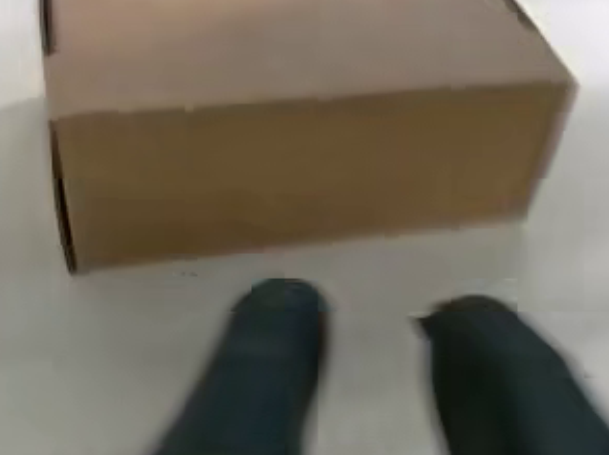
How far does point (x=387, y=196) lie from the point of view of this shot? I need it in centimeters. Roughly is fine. 25 centimeters.
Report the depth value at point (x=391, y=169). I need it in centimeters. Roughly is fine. 24 centimeters.
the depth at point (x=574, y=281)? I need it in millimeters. 255 millimeters.
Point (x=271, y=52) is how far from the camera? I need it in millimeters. 228 millimeters.
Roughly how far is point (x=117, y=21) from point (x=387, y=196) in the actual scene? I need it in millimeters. 92 millimeters.
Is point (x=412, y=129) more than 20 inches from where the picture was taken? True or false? False.
